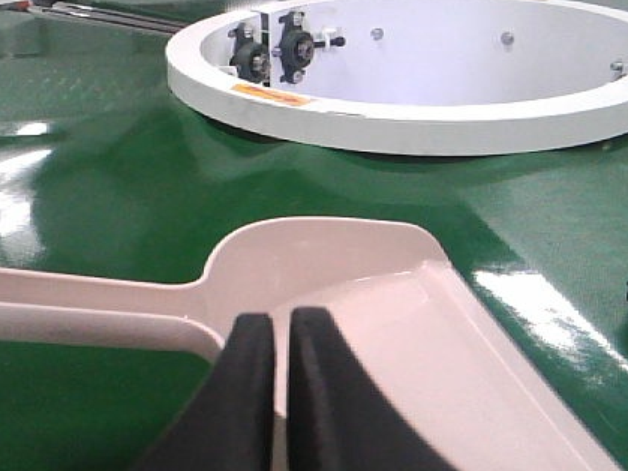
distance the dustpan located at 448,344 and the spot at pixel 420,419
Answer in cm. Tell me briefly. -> Around 6.1cm.
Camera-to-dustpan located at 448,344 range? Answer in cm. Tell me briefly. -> That's 39.8cm.
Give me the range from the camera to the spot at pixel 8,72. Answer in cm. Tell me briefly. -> The depth is 87.0cm.
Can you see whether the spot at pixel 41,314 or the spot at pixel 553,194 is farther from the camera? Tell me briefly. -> The spot at pixel 553,194 is further.
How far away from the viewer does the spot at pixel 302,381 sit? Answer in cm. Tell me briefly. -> 9.9cm from the camera.
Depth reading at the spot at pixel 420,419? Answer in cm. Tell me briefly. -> Somewhere near 34.8cm.
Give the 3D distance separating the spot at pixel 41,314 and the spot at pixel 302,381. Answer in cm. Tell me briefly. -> Somewhere around 20.7cm.
